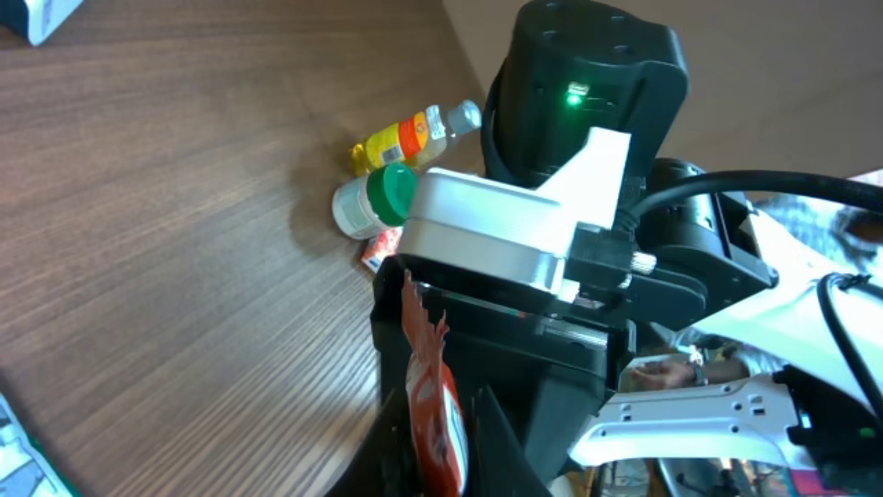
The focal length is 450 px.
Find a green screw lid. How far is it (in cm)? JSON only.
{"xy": [393, 178], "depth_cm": 46.4}
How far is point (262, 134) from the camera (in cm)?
44.5
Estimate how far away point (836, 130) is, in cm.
69.0
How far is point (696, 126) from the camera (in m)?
0.758
